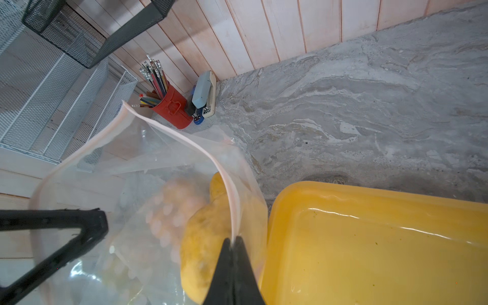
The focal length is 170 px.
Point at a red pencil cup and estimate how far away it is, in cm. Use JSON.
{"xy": [170, 108], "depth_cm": 51.0}
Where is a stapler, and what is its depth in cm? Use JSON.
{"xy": [204, 94], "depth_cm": 50.7}
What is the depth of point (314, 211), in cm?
28.4
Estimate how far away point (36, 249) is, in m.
0.105
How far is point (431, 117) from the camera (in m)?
0.260
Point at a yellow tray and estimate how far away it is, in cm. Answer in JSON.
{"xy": [361, 246], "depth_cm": 24.0}
